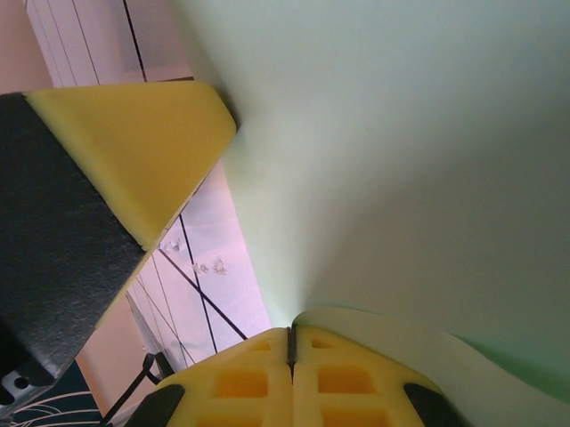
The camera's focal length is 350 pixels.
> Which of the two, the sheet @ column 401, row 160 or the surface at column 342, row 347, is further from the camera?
The surface at column 342, row 347
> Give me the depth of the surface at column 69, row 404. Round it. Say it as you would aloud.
Twenty-four inches
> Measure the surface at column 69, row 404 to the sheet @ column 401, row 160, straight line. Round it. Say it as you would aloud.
Thirty inches
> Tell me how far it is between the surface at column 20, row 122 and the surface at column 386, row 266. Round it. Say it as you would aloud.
Three inches
